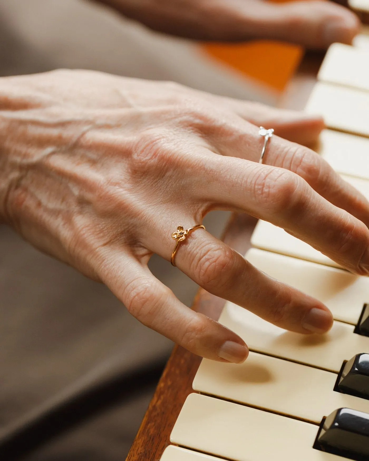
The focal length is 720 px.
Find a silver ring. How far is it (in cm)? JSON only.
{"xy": [266, 140], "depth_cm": 30.8}
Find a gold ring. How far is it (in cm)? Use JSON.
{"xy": [181, 238], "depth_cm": 29.1}
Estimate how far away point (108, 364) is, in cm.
35.1
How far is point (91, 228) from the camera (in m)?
0.316
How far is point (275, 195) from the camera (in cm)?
27.3
